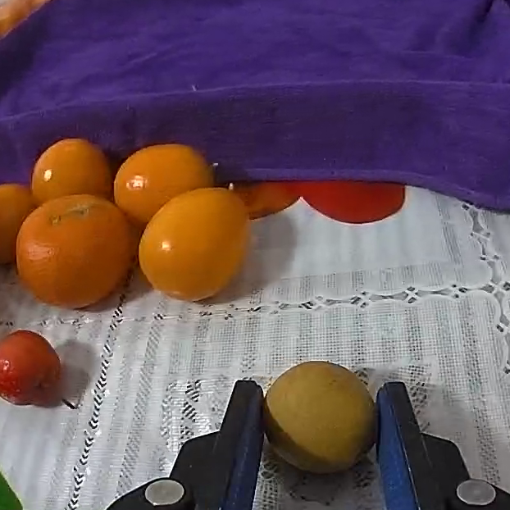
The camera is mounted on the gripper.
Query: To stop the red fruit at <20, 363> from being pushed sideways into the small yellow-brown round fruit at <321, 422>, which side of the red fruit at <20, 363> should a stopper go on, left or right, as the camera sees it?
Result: right
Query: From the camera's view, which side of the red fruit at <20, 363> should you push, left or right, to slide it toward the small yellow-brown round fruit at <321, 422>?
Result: left
